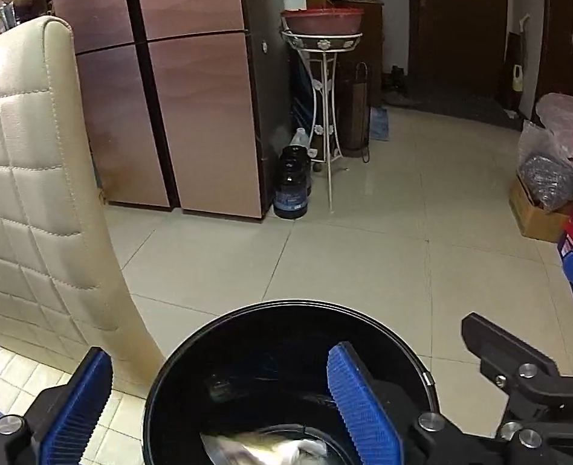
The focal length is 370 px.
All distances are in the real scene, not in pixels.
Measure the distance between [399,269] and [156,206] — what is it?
113.3 cm

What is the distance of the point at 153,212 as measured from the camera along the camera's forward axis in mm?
1680

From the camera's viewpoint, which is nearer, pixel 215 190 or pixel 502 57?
pixel 215 190

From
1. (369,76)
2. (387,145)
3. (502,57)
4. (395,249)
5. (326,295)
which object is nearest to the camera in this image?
(326,295)

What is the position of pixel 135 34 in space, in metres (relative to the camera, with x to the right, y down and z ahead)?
(-0.531, -0.756, 1.167)

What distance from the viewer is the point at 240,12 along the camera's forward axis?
106.7 cm

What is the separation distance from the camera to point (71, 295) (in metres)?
0.331

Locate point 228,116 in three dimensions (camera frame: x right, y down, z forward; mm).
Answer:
(-203, -430, 1318)

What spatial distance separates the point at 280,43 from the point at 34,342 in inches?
60.27

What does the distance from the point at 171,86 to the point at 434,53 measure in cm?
304.0

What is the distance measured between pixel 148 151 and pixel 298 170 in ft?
2.136

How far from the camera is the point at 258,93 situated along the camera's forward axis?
1292 mm

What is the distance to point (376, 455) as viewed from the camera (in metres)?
0.077

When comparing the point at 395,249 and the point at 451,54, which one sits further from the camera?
the point at 451,54

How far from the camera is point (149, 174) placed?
5.132 ft

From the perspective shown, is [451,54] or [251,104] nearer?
[251,104]

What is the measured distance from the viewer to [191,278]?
1325 mm

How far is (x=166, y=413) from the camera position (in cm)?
25.9

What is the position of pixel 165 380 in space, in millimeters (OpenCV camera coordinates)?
(-91, 116, 261)

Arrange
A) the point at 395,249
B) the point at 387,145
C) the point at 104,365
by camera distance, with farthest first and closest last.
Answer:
1. the point at 387,145
2. the point at 395,249
3. the point at 104,365

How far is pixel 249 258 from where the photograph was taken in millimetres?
1416

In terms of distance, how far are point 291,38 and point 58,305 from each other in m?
1.352

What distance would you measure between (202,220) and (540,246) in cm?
161.5
